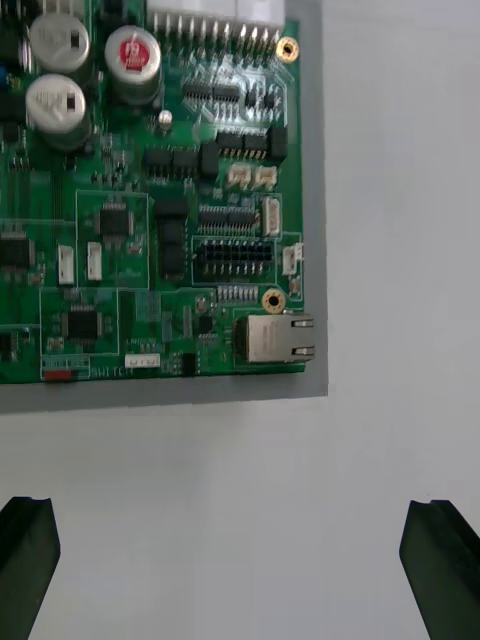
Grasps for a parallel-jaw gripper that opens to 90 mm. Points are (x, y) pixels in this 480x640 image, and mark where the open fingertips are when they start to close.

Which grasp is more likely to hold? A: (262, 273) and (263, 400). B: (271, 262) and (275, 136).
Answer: A

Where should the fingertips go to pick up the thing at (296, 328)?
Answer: [[271, 284], [274, 390]]

